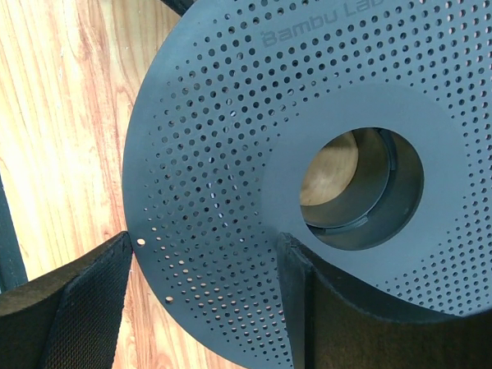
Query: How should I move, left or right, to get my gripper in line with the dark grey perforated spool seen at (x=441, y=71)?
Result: Right.
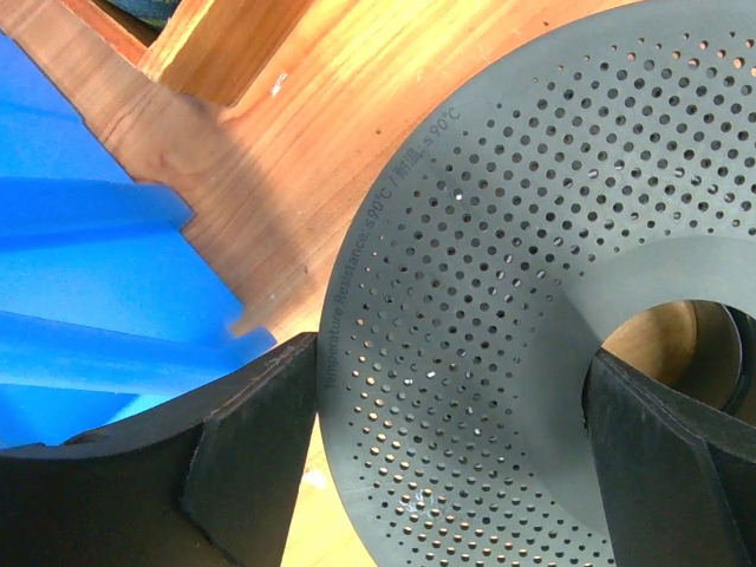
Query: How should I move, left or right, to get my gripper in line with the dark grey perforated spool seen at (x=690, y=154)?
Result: Right.
